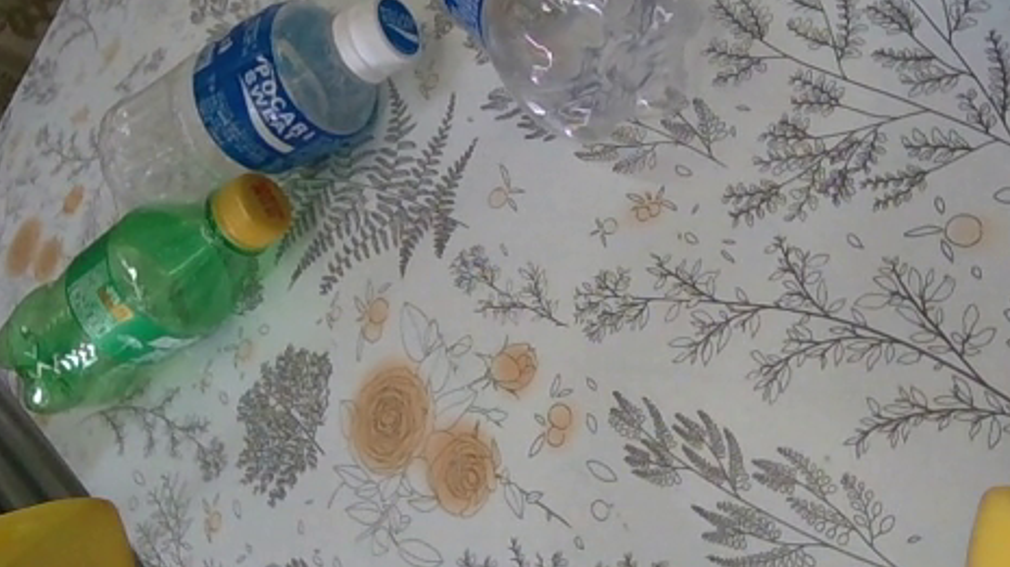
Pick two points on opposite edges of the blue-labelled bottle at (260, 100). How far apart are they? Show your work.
Actual span ≈ 5.9 cm
Edges: (228, 35), (294, 167)
Span in the image = √((294 - 228)² + (167 - 35)²) = 148 px
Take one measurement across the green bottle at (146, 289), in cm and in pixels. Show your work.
Actual span ≈ 5.7 cm
Edges: (103, 235), (189, 342)
Span in the image = √((189 - 103)² + (342 - 235)²) = 137 px
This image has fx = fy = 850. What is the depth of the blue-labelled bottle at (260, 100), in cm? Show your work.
Distance = focal length × actual span / span in the image = 850 × 5.9 / 148 = 33.9 cm
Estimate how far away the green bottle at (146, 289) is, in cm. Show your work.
Distance = focal length × actual span / span in the image = 850 × 5.7 / 137 = 35.4 cm
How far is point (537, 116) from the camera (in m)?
0.26
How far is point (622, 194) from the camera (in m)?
0.28
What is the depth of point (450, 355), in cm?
30.5
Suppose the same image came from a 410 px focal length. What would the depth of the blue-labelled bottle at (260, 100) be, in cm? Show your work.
Distance = focal length × actual span / span in the image = 410 × 5.9 / 148 = 16.3 cm
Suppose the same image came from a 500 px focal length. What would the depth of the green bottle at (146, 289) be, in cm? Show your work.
Distance = focal length × actual span / span in the image = 500 × 5.7 / 137 = 20.8 cm
